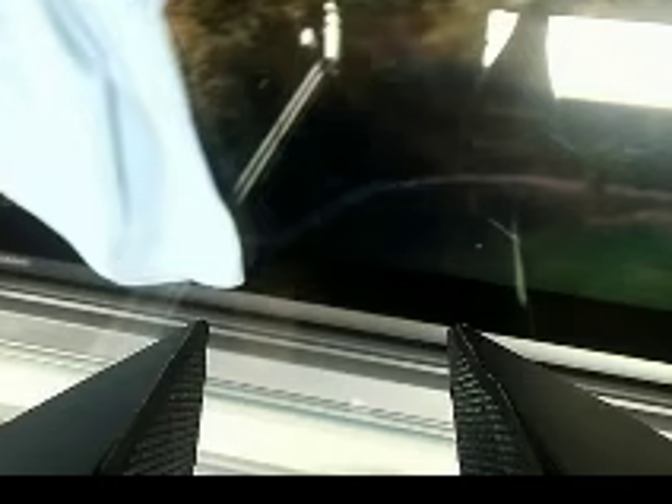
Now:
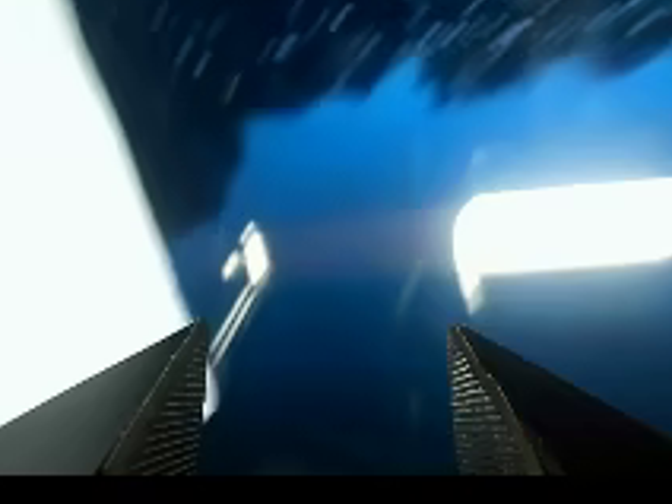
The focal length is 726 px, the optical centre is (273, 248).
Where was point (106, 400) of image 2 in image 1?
on the gripper
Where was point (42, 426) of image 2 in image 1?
on the gripper
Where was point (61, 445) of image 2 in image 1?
on the gripper
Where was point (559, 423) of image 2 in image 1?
on the gripper
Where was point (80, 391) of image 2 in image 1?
on the gripper
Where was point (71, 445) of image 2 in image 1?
on the gripper
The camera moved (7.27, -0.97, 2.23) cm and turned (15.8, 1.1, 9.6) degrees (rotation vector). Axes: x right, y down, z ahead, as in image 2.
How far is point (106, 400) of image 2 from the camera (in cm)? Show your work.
Same point in image 1: it moves with the camera, so can't triangulate
Depth ≈ 12.7 cm
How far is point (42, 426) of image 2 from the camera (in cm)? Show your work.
Same point in image 1: it moves with the camera, so can't triangulate
Depth ≈ 11.7 cm
